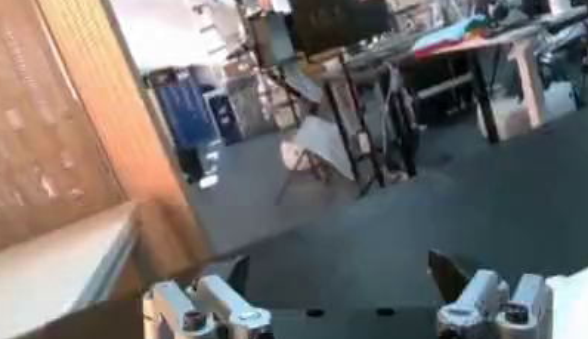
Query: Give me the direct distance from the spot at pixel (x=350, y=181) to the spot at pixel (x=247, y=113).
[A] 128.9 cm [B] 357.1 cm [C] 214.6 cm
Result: B
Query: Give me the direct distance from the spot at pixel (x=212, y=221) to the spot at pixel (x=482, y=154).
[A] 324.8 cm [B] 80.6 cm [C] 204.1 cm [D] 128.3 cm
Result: A
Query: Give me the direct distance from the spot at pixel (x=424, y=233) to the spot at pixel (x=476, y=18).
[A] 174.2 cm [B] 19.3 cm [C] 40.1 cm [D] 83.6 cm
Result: A
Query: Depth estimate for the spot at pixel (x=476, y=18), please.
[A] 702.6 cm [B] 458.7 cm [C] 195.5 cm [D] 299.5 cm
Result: C
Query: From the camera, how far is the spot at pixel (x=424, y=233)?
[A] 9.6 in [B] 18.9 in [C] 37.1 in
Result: B
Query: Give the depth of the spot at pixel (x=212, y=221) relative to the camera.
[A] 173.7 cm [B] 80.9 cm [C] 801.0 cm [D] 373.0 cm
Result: D
